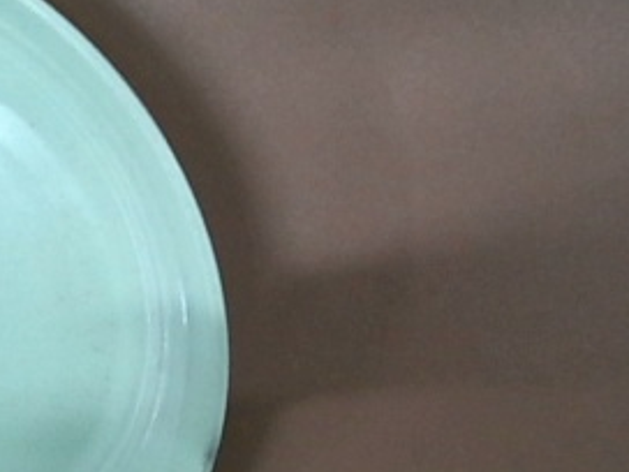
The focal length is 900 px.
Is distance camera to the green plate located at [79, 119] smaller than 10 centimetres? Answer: no
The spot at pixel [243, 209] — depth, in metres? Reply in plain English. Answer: From the lens, the spot at pixel [243, 209] is about 0.220 metres away.
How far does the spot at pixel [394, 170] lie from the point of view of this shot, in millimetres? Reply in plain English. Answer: The spot at pixel [394, 170] sits 218 millimetres from the camera.
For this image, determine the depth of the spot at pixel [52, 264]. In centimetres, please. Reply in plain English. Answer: The depth of the spot at pixel [52, 264] is 21.7 centimetres.
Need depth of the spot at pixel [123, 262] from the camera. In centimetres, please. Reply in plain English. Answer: The depth of the spot at pixel [123, 262] is 21.5 centimetres.
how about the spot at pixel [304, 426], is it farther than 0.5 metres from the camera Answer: no
